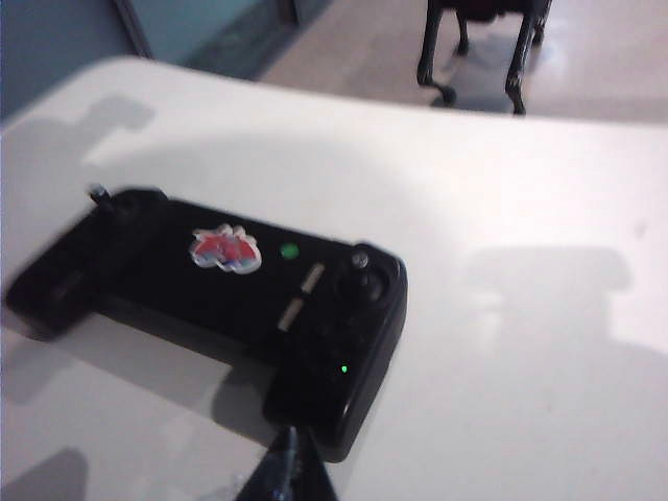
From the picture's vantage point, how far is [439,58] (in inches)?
81.38

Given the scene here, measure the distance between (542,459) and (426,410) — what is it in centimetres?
5.4

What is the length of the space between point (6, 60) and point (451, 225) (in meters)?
1.26

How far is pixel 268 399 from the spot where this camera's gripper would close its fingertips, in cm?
11.8

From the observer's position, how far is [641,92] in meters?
1.71

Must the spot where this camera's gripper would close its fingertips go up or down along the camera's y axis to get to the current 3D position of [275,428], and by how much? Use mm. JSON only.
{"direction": "down", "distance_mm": 51}

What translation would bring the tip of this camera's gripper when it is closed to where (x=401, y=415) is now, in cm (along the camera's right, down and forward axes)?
(3.9, 4.4, 13.6)

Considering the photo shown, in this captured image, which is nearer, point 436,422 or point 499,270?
point 436,422

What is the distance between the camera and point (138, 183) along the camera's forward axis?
390 millimetres

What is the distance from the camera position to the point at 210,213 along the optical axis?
306 mm

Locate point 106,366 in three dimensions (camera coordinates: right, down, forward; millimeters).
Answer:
(-133, 67, 271)

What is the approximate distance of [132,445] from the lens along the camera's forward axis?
23.7 cm

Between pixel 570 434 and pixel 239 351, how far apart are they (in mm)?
163

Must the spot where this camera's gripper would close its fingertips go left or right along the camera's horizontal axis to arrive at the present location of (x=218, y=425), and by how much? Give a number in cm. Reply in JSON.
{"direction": "left", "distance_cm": 5.2}

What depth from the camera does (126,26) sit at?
141.8 cm

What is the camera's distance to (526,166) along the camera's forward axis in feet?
1.15

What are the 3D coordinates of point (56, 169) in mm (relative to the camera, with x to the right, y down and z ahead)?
(-248, -69, 417)

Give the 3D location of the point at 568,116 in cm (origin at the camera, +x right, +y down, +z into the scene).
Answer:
(79.4, -46.1, 165.9)

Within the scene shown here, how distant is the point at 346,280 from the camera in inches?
9.61

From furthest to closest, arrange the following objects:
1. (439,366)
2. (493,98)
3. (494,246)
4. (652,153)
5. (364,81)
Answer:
(364,81) → (493,98) → (652,153) → (494,246) → (439,366)

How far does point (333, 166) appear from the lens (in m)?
0.38

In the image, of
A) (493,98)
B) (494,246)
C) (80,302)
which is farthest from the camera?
(493,98)

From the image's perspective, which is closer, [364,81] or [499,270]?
[499,270]

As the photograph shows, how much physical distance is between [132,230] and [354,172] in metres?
0.17

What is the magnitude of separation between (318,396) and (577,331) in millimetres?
145

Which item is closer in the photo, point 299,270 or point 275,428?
point 275,428

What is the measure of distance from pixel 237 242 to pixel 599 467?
0.21 metres
